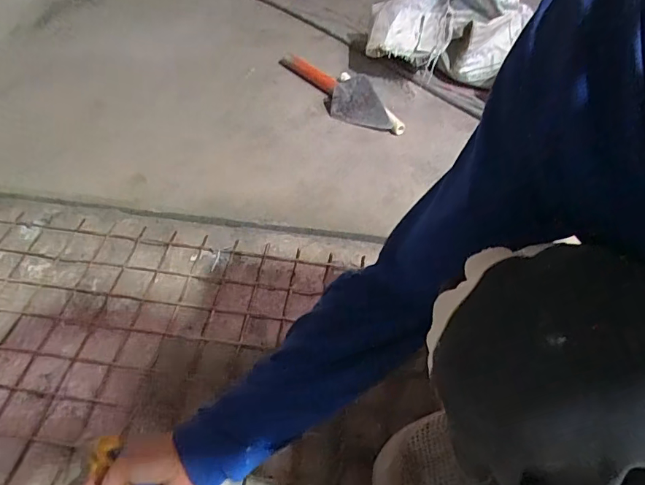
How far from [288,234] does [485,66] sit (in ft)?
2.21

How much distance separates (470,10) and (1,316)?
113.4cm

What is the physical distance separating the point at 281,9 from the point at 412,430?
121.8 centimetres

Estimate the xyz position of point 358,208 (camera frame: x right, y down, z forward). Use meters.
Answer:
(0.066, -0.062, 0.827)

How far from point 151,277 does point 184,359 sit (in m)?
0.17

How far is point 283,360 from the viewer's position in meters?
0.40

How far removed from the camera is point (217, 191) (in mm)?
818

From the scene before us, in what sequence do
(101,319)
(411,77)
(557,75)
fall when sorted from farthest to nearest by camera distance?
(411,77), (101,319), (557,75)

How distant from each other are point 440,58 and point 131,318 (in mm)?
848

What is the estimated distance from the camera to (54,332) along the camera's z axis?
659 mm

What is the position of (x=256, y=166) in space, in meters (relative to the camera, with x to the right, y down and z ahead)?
(-0.122, -0.139, 0.841)

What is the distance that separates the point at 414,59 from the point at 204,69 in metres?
0.49

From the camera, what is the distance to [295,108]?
1003 millimetres

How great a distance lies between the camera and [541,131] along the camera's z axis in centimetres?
24.2

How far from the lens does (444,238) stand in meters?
0.34

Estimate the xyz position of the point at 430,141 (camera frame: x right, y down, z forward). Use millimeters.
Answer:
(233, -218, 982)

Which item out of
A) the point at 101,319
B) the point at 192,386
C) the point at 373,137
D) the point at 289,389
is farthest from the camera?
the point at 373,137

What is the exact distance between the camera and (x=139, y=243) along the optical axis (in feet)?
2.55

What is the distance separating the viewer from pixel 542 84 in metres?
0.24

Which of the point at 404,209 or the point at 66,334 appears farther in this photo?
the point at 404,209

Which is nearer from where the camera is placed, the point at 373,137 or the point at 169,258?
the point at 169,258

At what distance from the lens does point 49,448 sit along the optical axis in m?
0.55

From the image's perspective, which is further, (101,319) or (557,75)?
(101,319)
